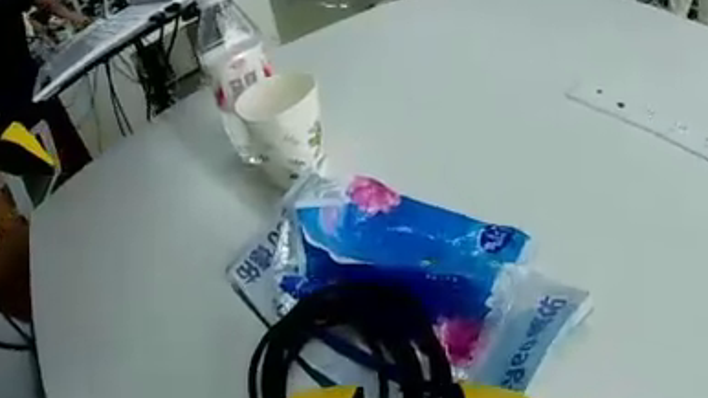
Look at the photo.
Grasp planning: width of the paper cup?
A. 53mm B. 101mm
A.
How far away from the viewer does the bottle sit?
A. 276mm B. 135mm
A.
